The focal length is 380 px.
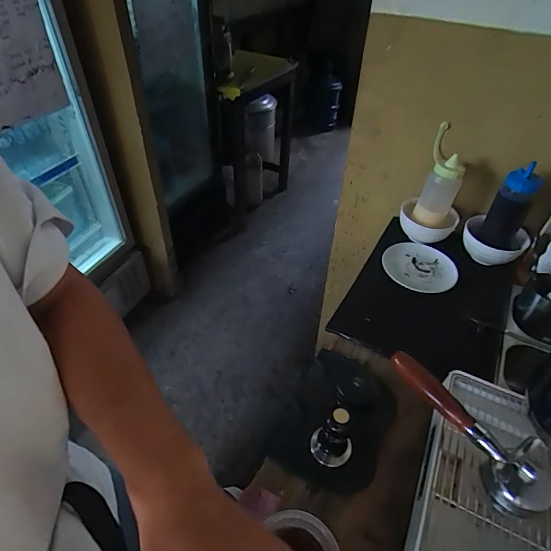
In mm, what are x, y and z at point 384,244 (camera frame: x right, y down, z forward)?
(257, -73, 895)

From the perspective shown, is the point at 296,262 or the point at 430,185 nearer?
the point at 430,185

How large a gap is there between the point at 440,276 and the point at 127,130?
1017 millimetres

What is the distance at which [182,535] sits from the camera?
0.659 feet

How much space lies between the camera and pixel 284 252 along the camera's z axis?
2.011 metres

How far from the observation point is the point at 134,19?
112.1 centimetres

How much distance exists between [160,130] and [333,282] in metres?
0.906

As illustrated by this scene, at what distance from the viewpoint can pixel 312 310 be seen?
1.660m

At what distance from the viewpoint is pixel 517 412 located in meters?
0.536

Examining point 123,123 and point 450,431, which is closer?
point 450,431

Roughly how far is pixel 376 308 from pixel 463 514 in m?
0.407

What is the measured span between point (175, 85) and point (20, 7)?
55.7 centimetres

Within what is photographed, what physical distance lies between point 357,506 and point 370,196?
2.627 ft

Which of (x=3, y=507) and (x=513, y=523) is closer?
(x=3, y=507)

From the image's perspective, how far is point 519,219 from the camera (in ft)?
2.662

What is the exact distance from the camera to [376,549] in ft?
1.512

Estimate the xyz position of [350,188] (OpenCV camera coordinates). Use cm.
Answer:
(20.3, -23.4, 102.8)

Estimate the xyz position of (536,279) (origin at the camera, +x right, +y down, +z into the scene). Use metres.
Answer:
(0.537, 0.009, 0.784)

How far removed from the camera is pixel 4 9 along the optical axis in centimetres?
85.9

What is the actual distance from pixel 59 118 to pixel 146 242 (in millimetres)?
547

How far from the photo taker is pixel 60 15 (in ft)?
3.173

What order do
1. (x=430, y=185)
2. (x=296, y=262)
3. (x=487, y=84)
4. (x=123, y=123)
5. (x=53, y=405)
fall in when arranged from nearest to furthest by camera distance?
(x=53, y=405)
(x=487, y=84)
(x=430, y=185)
(x=123, y=123)
(x=296, y=262)

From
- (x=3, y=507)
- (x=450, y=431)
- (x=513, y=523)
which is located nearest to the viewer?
(x=3, y=507)
